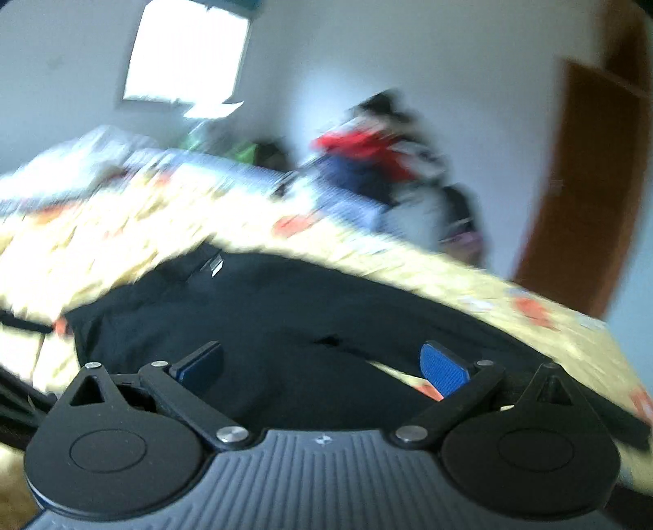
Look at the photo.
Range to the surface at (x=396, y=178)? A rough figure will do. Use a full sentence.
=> In camera coordinates, the surface at (x=396, y=178) has a depth of 192 centimetres.
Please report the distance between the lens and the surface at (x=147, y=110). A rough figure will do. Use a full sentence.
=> The range from the camera to the surface at (x=147, y=110) is 177 centimetres.
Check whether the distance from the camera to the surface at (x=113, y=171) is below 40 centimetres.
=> no
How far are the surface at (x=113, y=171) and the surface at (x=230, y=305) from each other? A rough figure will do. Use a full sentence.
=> In the real scene, the surface at (x=113, y=171) and the surface at (x=230, y=305) are separated by 100 centimetres, point to point.
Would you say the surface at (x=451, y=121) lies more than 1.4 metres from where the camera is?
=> yes
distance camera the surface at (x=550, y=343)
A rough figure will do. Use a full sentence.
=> From where the picture was taken, the surface at (x=550, y=343) is about 41 centimetres away.
